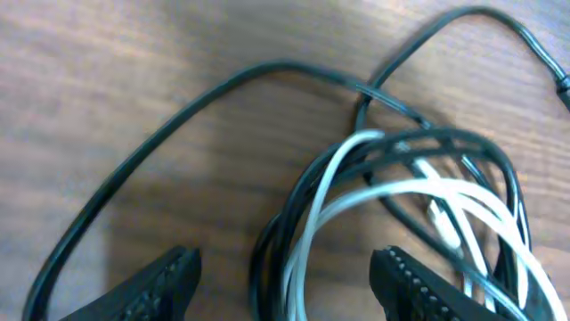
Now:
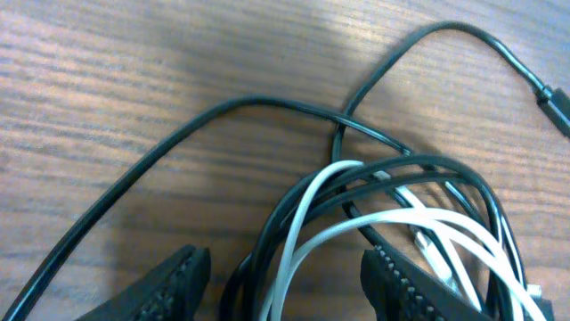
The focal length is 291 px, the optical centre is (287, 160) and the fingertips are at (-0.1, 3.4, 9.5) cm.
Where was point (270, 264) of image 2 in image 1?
[297, 225]
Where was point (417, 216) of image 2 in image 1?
[431, 186]
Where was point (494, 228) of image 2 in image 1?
[511, 204]
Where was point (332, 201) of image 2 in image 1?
[354, 171]
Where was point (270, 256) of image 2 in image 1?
[297, 217]
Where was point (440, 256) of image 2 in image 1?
[451, 225]
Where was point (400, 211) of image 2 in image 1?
[416, 182]
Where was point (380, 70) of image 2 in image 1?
[411, 47]
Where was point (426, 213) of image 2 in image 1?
[440, 184]
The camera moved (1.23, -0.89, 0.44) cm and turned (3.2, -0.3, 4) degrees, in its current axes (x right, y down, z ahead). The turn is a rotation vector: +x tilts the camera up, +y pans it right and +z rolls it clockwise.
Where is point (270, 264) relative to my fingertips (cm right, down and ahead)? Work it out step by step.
In image 1: (297, 225)
Lens distortion: small
Corrected for the turn = (297, 225) rotated by (-3.2, 0.3, -4) degrees = (304, 241)
Shift in x = 304 − 270 = 34 px
Pixels from centre = 304 − 287 = 17 px
Depth = (focal length × move right − pixels from centre × move ahead) / shift = (291 × 1.23 − 17 × 0.44) / 34 = (357.93 − 7.48) / 34 = 350.45 / 34 = 10.3 cm
Right of the camera = (x − centre x) × depth / focal length = (270 − 287) × 10.3 / 291 = -0.6 cm
Down from the camera = (y − centre y) × depth / focal length = (264 − 160) × 10.3 / 291 = 3.7 cm
Offset = (right, down, depth) − fingertips = (-0.6, 3.7, 10.3) − (-0.1, 3.4, 9.5) = (-0.5, 0.3, 0.8) cm
Between the fingers? maybe
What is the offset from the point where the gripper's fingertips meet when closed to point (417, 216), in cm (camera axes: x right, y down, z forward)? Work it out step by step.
In image 1: (431, 186)
Lens distortion: small
Corrected for the turn = (431, 186) rotated by (-3.2, 0.3, -4) degrees = (436, 192)
Shift in y = 192 − 216 = -24 px
Pixels from centre = 192 − 160 = 32 px
Depth = (focal length × move down − pixels from centre × move ahead) / shift = (291 × (-0.89) − 32 × 0.44) / (-24) = (-258.99 − 14.08) / (-24) = -273.07 / (-24) = 11.4 cm
Right of the camera = (x − centre x) × depth / focal length = (417 − 287) × 11.4 / 291 = 5.1 cm
Down from the camera = (y − centre y) × depth / focal length = (216 − 160) × 11.4 / 291 = 2.2 cm
Offset = (right, down, depth) − fingertips = (5.1, 2.2, 11.4) − (-0.1, 3.4, 9.5) = (5.2, -1.2, 1.9) cm
Between the fingers? no
